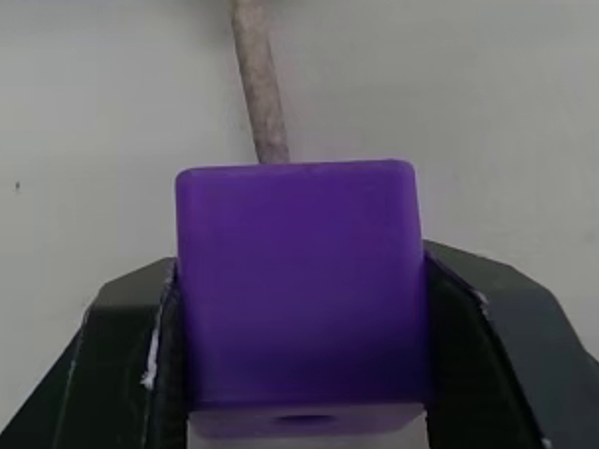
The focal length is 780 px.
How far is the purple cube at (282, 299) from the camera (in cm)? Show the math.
Physical size ≈ 2.6 cm
Edge pixels: (183, 304), (424, 294)
Size in the image = √((424 - 183)² + (304 - 294)²) = 241 px
Distance = focal length · physical size / size in the image = 780 · 2.6 / 241 = 8.4 cm
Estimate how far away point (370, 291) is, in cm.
8.3
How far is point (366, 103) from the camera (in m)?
0.117
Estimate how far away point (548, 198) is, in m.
0.112
